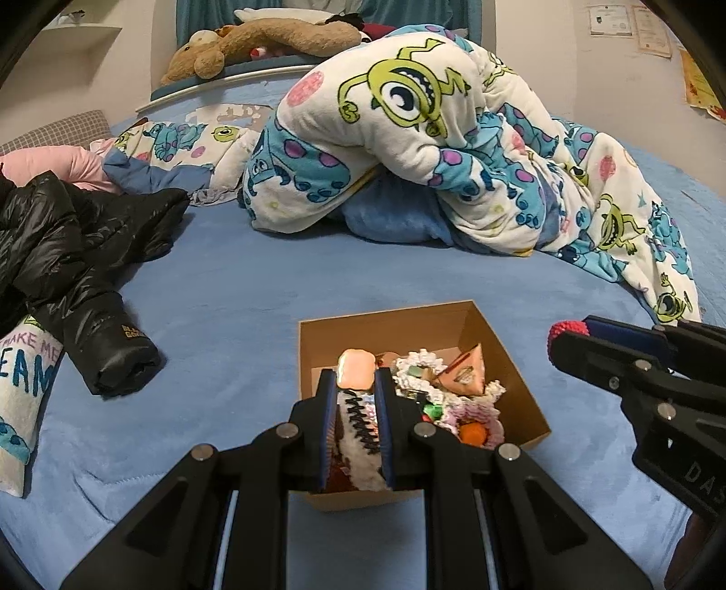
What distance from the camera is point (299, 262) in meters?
0.53

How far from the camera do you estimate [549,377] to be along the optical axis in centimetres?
29.7

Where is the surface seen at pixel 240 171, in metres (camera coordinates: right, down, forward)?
(-0.403, -0.464, 0.838)

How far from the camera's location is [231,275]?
492mm

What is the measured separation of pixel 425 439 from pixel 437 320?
0.814 feet

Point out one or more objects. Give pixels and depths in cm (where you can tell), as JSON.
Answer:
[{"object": "cardboard box", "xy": [522, 386], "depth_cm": 21.4}, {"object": "heaped monster-print blanket", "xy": [431, 136], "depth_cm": 41.3}, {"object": "black puffer jacket", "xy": [68, 254]}]

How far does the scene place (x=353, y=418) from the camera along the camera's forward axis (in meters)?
0.22

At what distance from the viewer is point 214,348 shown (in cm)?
35.2

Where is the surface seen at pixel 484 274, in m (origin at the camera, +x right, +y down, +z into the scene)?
(0.245, -0.056, 0.488)

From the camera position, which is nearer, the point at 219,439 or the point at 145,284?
the point at 219,439

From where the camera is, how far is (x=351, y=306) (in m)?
0.42

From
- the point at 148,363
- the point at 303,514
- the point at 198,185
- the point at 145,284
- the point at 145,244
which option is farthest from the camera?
the point at 198,185

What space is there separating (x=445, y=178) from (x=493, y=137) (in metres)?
0.21

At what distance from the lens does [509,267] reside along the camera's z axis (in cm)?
50.6

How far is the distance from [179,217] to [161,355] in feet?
1.62

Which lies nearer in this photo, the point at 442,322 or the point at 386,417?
the point at 386,417

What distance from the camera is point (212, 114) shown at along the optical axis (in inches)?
33.07

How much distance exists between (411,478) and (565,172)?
830 mm
